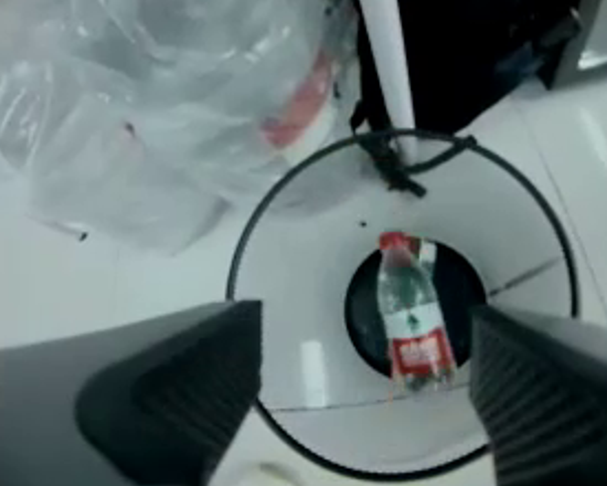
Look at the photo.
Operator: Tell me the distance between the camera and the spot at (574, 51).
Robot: 12.1 inches.
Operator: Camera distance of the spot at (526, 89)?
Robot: 16.3 inches.
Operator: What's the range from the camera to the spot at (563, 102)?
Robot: 15.4 inches.
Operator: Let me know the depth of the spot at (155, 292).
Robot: 24.7 inches.
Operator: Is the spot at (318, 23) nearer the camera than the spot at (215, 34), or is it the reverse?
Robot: The spot at (215, 34).
